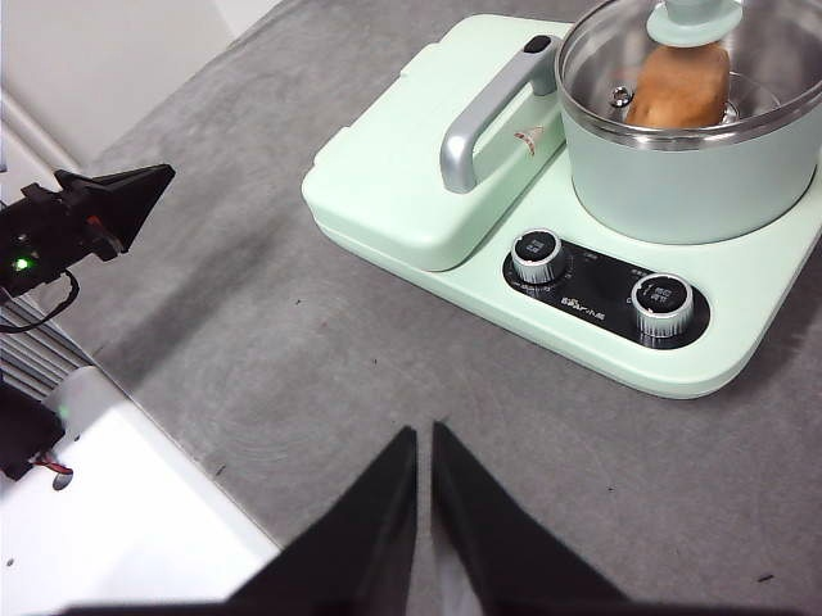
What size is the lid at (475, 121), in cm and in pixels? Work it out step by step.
Real size ≈ 20.7 cm
Edges: (356, 240), (558, 39)
Size in the image = √((558 − 356)² + (240 − 39)²) = 285 px
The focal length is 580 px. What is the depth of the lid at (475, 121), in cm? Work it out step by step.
Depth = focal length × real size / size in the image = 580 × 20.7 / 285 = 42.1 cm
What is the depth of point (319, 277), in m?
0.532
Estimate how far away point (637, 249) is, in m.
0.378
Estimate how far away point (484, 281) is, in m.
0.401
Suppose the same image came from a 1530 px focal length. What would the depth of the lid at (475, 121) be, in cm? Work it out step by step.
Depth = focal length × real size / size in the image = 1530 × 20.7 / 285 = 111.1 cm
